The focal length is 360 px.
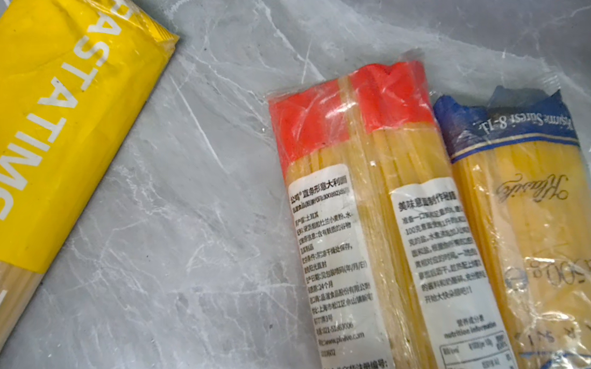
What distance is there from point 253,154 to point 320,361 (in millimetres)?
109

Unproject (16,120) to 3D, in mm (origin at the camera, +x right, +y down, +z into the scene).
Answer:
(-136, -29, 184)

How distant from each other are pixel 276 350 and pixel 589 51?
0.250 metres

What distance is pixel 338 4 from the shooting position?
23.6 centimetres

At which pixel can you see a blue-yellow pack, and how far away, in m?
[543, 245], 0.154 m

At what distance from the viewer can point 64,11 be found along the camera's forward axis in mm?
204

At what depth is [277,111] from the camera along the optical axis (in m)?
0.197

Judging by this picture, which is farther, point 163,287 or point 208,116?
point 208,116

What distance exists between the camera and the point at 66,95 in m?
0.191

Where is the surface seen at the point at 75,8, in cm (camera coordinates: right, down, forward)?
(-11.9, -8.9, 20.5)

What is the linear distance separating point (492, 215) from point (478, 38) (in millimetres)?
120

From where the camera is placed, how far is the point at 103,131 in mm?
196

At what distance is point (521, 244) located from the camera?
15.6cm

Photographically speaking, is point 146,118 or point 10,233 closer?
point 10,233

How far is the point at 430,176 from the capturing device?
0.530ft

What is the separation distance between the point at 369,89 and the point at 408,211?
61 mm

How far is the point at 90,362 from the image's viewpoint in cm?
17.9

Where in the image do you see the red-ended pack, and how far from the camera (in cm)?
[344, 233], 16.2 cm

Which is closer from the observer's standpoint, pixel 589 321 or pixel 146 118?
pixel 589 321
